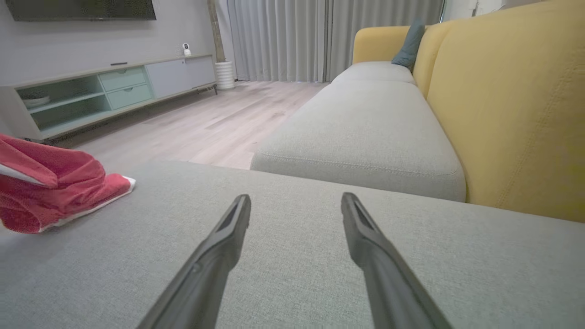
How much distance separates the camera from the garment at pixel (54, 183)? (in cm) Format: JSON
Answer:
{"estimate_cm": 31.5}
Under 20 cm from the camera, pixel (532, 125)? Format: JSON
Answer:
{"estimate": false}
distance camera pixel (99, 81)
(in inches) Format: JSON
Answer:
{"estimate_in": 69.0}
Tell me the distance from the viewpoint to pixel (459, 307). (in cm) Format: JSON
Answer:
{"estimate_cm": 20.5}
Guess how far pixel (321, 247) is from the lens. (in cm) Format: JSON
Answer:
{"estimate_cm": 27.6}
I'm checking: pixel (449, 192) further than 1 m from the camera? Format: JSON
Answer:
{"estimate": false}
